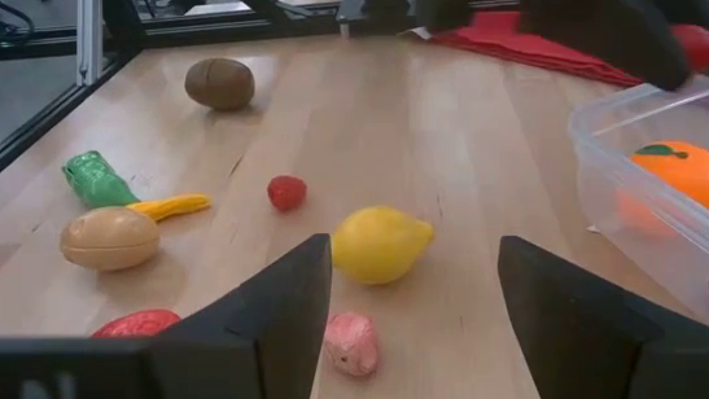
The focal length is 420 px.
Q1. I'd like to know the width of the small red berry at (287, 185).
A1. ~25 mm

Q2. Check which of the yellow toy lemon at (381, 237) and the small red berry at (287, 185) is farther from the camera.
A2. the small red berry

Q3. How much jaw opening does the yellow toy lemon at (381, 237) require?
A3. ~44 mm

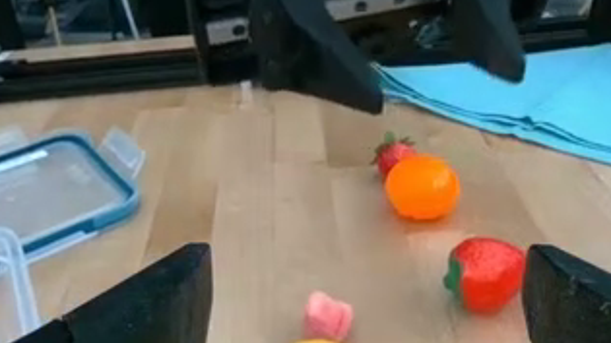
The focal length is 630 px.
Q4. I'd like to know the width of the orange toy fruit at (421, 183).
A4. ~51 mm

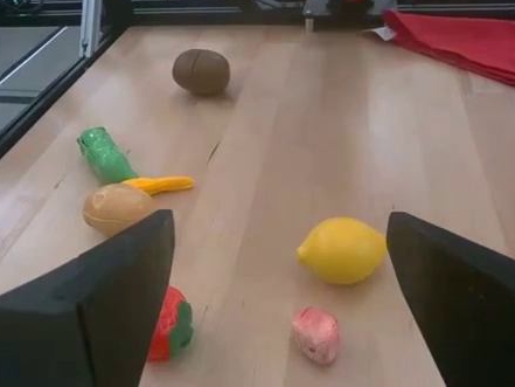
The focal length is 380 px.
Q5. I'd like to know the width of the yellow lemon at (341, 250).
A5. ~46 mm

